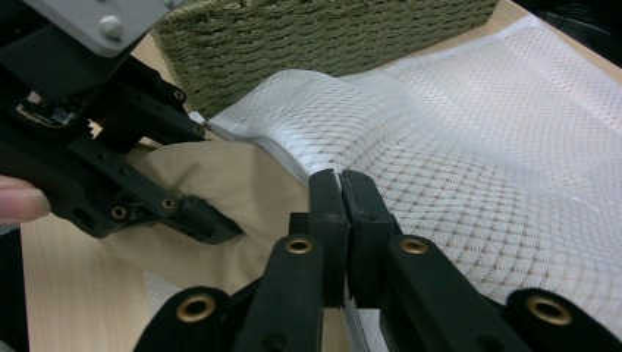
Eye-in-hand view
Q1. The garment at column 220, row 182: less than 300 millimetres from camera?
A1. yep

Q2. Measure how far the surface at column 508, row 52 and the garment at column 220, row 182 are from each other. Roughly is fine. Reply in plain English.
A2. As the crow flies, the surface at column 508, row 52 to the garment at column 220, row 182 is 367 millimetres.

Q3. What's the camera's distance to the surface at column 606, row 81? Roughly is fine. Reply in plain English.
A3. Relative to the camera, the surface at column 606, row 81 sits at a depth of 329 millimetres.

